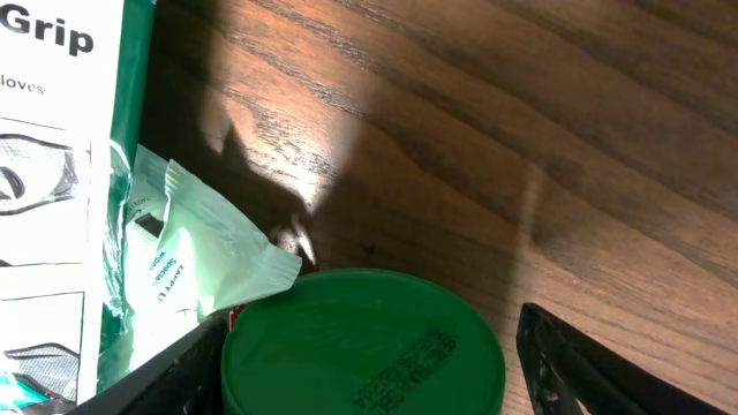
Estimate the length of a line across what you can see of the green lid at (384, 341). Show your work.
Real size ≈ 6.3 cm
Edge pixels: (226, 341), (497, 341)
Size in pixels = 497 - 226 = 271 px
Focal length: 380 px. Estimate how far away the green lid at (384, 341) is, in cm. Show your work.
Depth = focal length · real size / size in pixels = 380 · 6.3 / 271 = 8.8 cm
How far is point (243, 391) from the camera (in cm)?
7.4
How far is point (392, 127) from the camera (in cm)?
10.8
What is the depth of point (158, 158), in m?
0.106
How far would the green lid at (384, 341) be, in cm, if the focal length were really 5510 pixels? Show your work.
Depth = focal length · real size / size in pixels = 5510 · 6.3 / 271 = 128.1 cm
